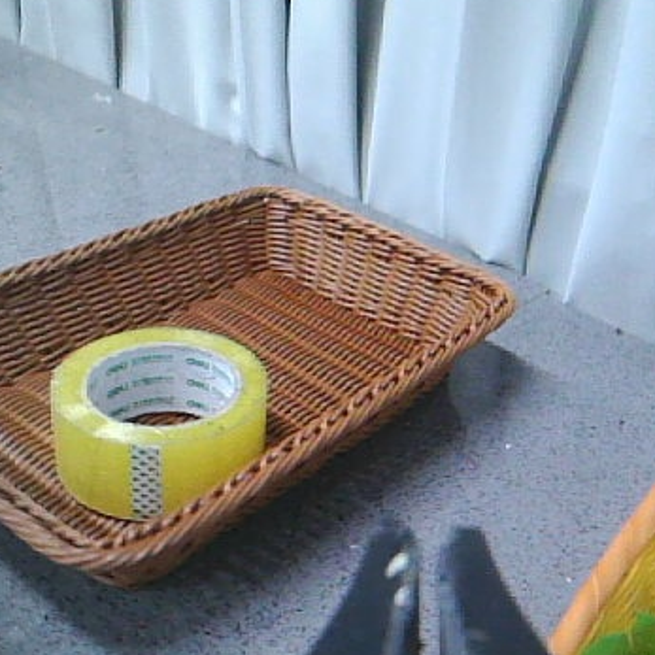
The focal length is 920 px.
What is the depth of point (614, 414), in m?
0.614
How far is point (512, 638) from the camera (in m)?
0.086
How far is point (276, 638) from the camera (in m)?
0.433
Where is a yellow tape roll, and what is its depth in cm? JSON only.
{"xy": [127, 469], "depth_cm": 44.3}
